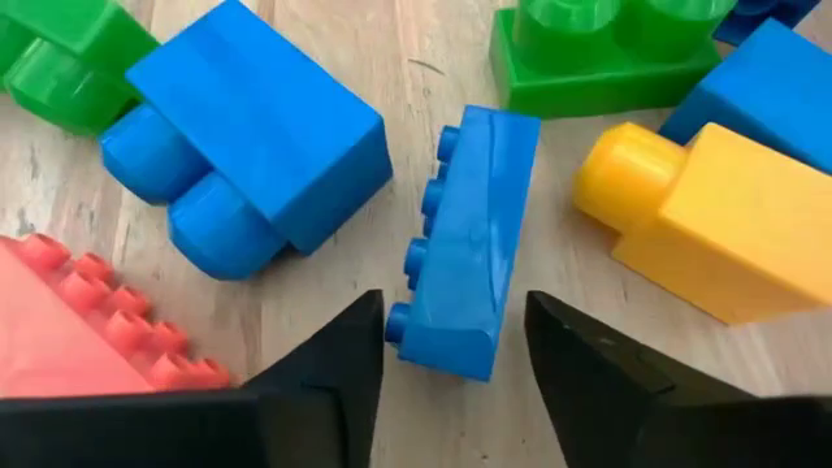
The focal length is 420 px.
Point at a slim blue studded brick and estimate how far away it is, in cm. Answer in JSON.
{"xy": [464, 241], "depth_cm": 9.0}
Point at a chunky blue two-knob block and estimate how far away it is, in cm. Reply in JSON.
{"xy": [247, 143], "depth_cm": 9.9}
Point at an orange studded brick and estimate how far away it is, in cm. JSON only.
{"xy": [78, 330], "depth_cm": 8.7}
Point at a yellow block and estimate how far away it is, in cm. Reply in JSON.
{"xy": [715, 213], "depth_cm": 9.0}
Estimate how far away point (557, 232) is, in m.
0.123
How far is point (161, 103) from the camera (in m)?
0.104
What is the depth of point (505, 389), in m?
0.107
